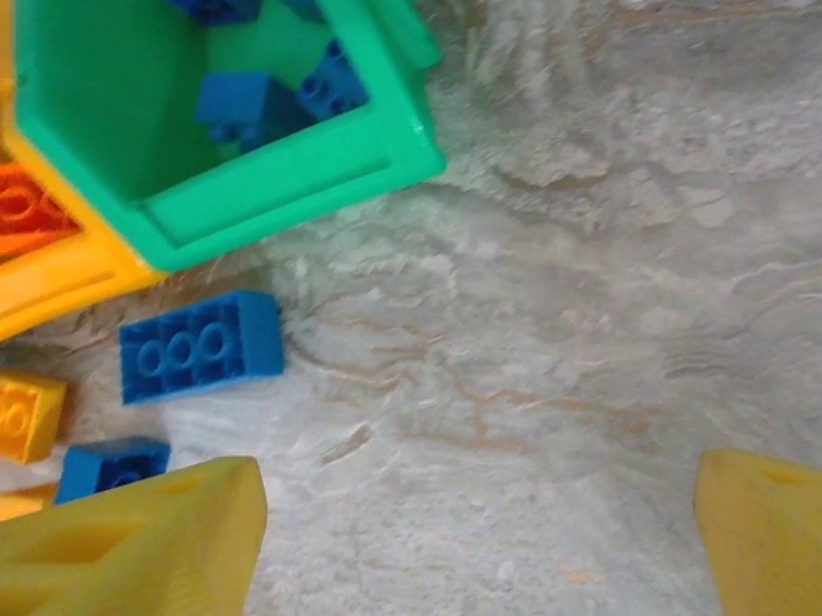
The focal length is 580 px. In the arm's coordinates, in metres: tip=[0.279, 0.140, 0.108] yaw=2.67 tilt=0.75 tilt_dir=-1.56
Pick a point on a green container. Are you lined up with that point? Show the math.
Green container: at (112, 64)
Where the gripper would land, going straight down: (599, 433)
Gap right in the image ≈ -0.158 m
Gap up in the image ≈ 0.133 m
Image right, in the arm's axes = (cos(yaw), sin(yaw)) = (cos(2.67), sin(2.67)) = (-0.891, 0.454)
Image up, in the arm's axes = (-sin(yaw), cos(yaw)) = (-0.454, -0.891)
Move = gap right × image right + gap up × image up = -0.158 × (-0.891, 0.454) + 0.133 × (-0.454, -0.891) = (0.080, -0.190) m
Goal = tip + move = (0.279, 0.140) + (0.080, -0.190) = (0.359, -0.050) m
Length of the move = √(0.080² + (-0.190)²) = 0.206 m
Lined up (within 0.02 m)? 0.206 ≥ 0.02, so no
